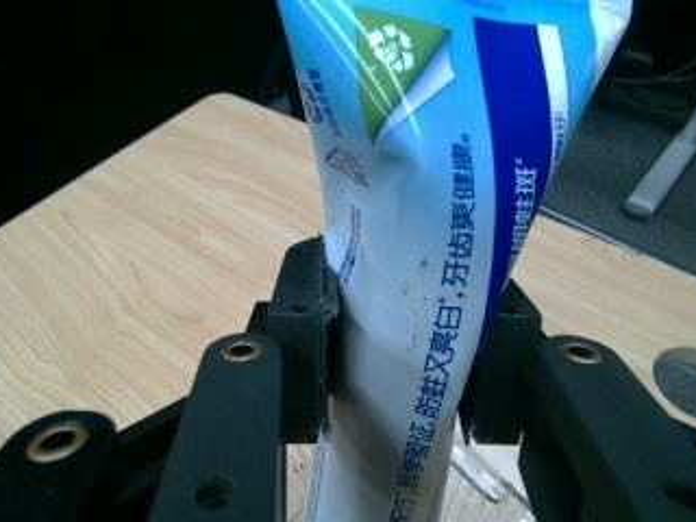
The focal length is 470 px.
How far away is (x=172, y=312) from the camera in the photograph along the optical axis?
0.362 metres

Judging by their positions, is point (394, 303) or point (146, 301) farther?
point (146, 301)

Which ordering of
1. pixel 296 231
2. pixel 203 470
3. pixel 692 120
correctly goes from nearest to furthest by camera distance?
pixel 203 470 → pixel 296 231 → pixel 692 120

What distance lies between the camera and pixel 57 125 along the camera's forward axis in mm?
800

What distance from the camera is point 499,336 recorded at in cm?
7.9

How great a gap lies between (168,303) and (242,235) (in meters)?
0.084

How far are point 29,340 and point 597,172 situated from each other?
141.9cm

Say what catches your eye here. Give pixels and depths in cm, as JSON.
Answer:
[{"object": "tube", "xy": [429, 218], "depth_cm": 6.4}]

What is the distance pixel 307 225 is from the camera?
1.345 feet

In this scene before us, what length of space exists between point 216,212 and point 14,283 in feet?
0.588

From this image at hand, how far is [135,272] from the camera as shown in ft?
1.287

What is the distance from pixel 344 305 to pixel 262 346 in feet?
0.052

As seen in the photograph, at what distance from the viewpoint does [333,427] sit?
8.8 centimetres

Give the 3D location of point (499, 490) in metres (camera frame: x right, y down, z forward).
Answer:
(0.083, 0.127, 0.260)

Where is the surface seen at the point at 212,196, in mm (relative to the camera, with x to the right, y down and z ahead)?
(-129, -61, 446)

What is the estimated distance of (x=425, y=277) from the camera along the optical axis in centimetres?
6.8

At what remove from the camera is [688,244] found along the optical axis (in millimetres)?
1160

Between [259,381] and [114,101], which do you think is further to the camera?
[114,101]
